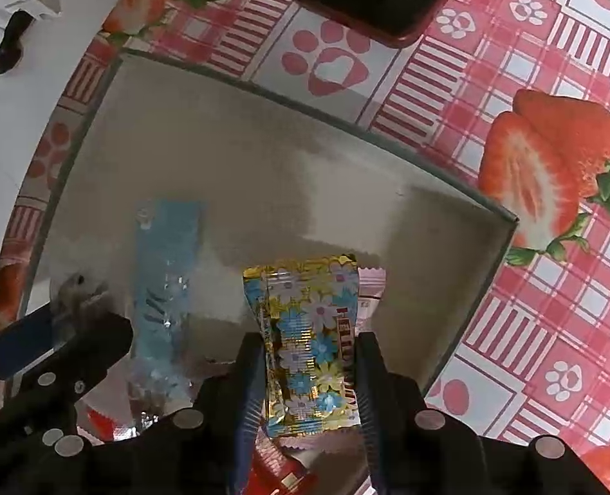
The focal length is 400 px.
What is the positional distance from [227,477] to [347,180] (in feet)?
0.43

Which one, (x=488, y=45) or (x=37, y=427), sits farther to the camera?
(x=488, y=45)

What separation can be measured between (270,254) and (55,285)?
97mm

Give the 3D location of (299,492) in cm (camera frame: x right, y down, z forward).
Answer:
(-0.3, 11.2, 15.7)

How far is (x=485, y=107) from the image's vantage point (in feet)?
0.51

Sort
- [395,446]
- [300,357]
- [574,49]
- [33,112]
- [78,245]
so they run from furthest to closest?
[33,112]
[78,245]
[574,49]
[300,357]
[395,446]

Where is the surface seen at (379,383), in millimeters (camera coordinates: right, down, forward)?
(18, 33, 90)

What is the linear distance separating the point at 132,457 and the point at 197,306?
0.12m

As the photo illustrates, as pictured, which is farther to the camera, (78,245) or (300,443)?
(78,245)

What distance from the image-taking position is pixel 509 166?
0.496 feet

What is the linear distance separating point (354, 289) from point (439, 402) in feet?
0.26

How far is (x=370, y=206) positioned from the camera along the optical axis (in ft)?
0.55

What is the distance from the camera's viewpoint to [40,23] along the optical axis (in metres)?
1.11

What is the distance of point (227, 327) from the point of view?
0.18m

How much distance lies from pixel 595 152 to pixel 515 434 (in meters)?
0.13

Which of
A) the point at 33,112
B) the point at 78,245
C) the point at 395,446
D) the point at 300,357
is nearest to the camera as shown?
the point at 395,446

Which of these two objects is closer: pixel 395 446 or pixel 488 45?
pixel 395 446

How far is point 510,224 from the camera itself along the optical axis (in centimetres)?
12.3

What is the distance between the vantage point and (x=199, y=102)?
18.9 centimetres

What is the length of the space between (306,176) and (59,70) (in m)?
1.31

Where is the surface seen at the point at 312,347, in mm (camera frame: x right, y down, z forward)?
(2, 30, 116)

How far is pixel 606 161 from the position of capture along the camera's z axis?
136 mm

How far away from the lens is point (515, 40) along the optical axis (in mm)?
150
